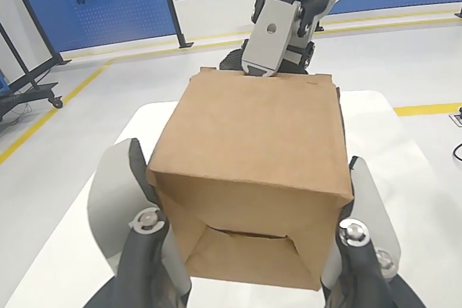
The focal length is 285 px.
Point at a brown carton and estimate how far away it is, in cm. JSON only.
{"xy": [253, 139], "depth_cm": 12.2}
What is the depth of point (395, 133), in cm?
53.7
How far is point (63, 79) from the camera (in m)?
2.777
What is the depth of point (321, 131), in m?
0.128
